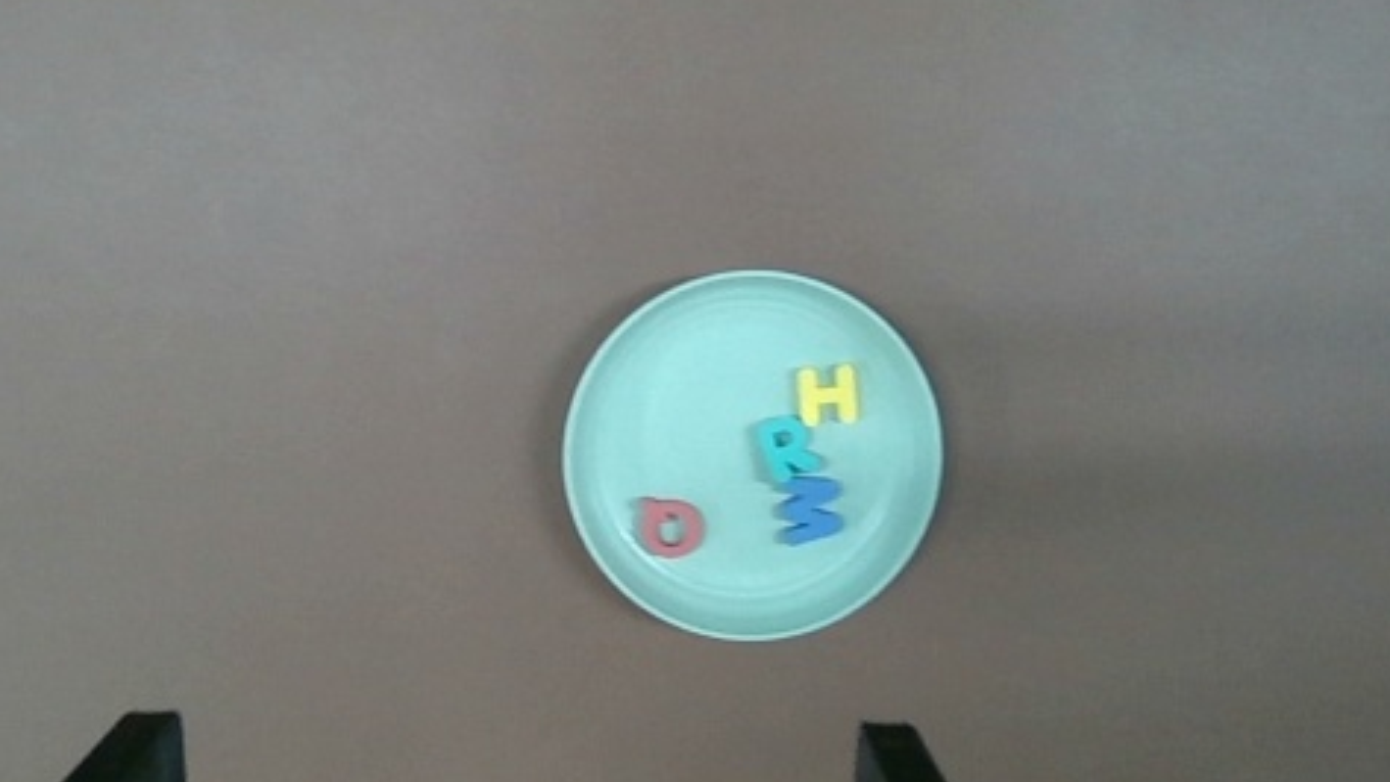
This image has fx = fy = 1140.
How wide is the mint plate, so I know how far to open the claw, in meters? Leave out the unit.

0.201

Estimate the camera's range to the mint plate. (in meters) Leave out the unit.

0.622

